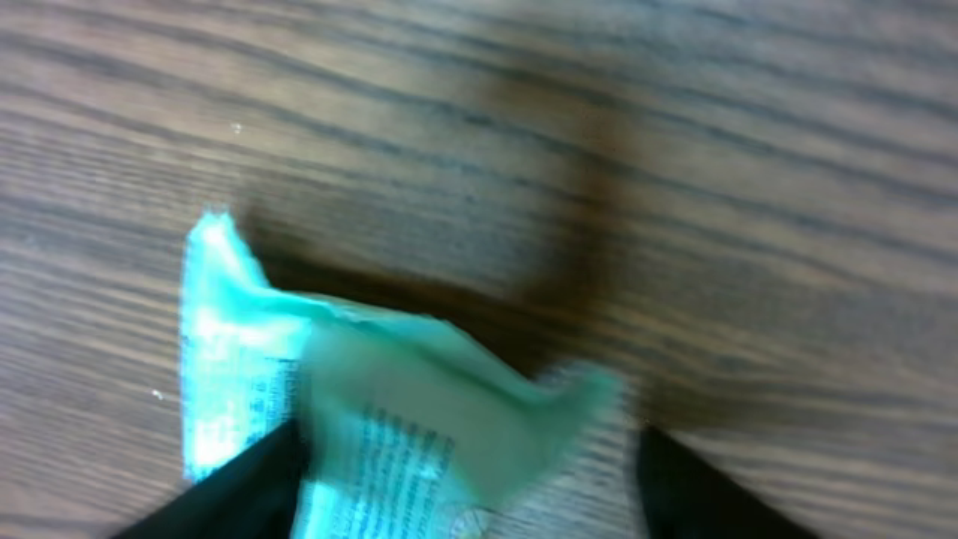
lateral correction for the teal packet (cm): 0.6 to the left
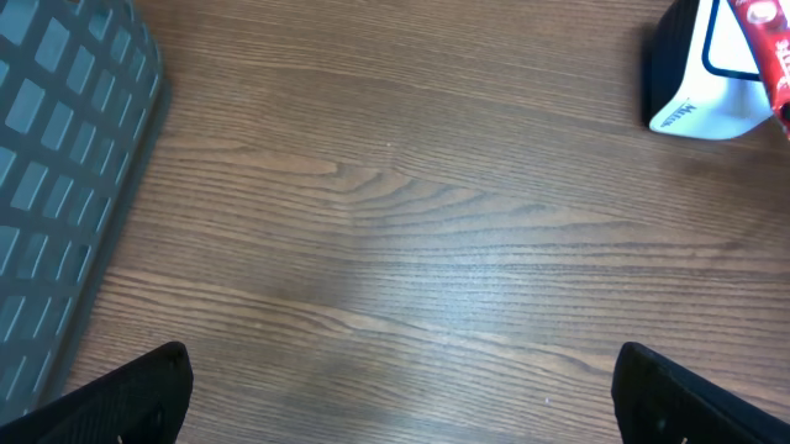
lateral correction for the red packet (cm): 27.5 to the right
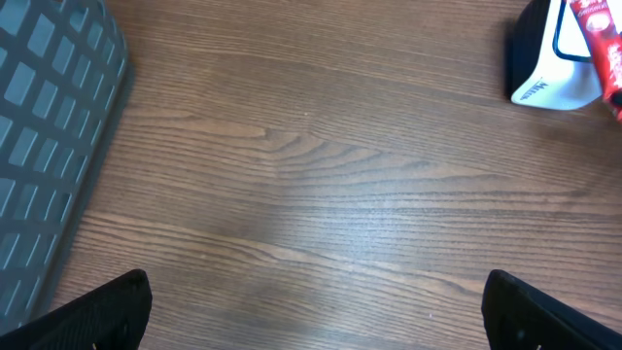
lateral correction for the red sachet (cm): 28.1 to the right
